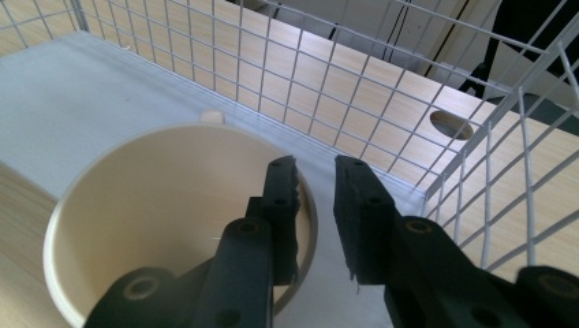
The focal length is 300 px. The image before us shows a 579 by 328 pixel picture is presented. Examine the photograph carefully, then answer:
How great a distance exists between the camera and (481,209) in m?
0.26

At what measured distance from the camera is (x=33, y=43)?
0.32m

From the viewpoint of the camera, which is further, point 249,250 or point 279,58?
point 279,58

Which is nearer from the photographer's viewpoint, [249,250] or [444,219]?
[249,250]

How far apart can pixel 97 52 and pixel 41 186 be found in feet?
0.57

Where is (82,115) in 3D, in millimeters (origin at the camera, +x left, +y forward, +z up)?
(169, 241, 39)

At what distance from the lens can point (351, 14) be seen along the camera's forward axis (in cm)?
172.6

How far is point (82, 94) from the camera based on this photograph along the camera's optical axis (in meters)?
0.26

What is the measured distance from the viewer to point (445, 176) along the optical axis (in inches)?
8.62

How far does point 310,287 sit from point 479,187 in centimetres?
19.8

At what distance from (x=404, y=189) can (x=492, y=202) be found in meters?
0.10

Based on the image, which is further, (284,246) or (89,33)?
(89,33)

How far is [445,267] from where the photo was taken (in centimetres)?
5.8

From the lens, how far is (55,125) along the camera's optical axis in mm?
230

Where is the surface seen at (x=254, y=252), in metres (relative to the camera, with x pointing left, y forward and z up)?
(0.007, 0.061, -0.018)

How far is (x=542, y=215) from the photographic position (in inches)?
10.43

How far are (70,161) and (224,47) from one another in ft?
0.76
